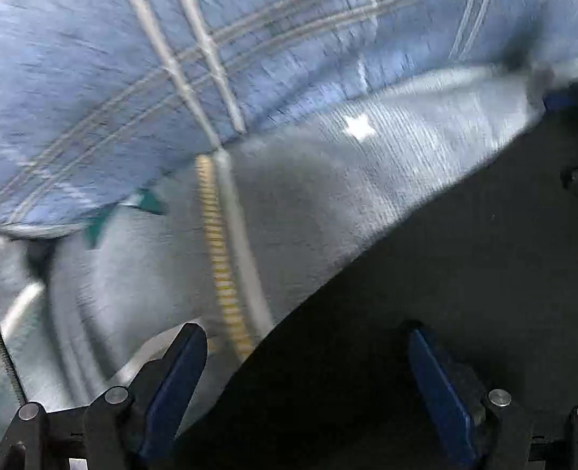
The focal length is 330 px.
The point at (148, 352) and the point at (330, 456) differ in depth, and the closer of them is the point at (330, 456).
Along the optical axis, the point at (572, 259) is offset behind the point at (475, 418) by 5.9 cm.
The point at (425, 130) has a depth from the camera of 15.1 cm.
Straight-line distance, the point at (133, 291) to the point at (559, 305): 19.1 cm.
